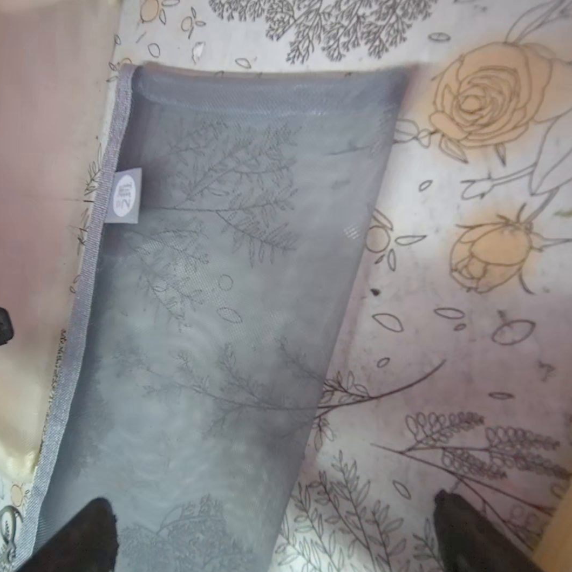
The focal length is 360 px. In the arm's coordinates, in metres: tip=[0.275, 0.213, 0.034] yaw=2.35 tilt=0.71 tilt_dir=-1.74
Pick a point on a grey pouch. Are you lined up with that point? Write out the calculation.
Grey pouch: at (216, 288)
Going straight down, the gripper lands at: (311, 489)
Gap right in the picture ~ -0.036 m
Gap up in the picture ~ 0.063 m
Picture right, in the arm's axes = (cos(yaw), sin(yaw)) = (cos(2.35), sin(2.35)) = (-0.703, 0.711)
Picture up, in the arm's axes = (-sin(yaw), cos(yaw)) = (-0.711, -0.703)
Move = gap right * picture right + gap up * picture up = -0.036 * (-0.703, 0.711) + 0.063 * (-0.711, -0.703) = (-0.019, -0.070) m
Goal = tip + move = (0.275, 0.213) + (-0.019, -0.070) = (0.256, 0.143) m
Length of the move = sqrt((-0.019)**2 + (-0.070)**2) = 0.073 m
Lined up (within 0.02 m)? 0.073 >= 0.02, so no
